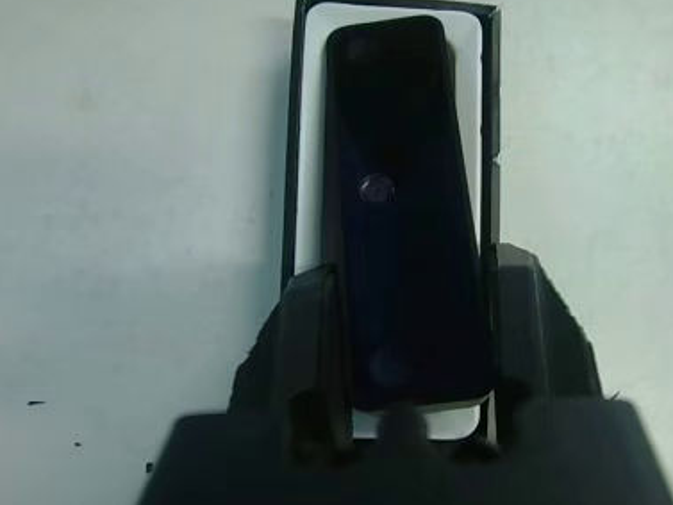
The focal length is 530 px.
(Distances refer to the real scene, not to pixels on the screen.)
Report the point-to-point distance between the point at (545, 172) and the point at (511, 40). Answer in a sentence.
Taking depth into account, the point at (545, 172) and the point at (511, 40) are 0.039 m apart.

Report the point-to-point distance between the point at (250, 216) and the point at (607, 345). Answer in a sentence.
Taking depth into account, the point at (250, 216) and the point at (607, 345) are 0.101 m apart.

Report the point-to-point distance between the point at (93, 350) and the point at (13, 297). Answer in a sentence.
Taking depth into account, the point at (93, 350) and the point at (13, 297) are 0.024 m apart.

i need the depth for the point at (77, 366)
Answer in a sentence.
Relative to the camera, the point at (77, 366) sits at a depth of 0.140 m.

